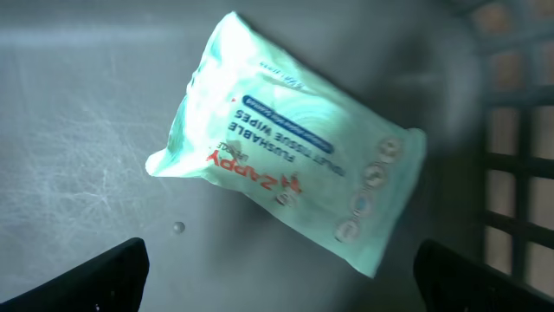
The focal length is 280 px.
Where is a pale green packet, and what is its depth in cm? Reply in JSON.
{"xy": [273, 135], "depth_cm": 12.5}
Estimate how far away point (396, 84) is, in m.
0.161
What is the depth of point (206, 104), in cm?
12.2
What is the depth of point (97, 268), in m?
0.075
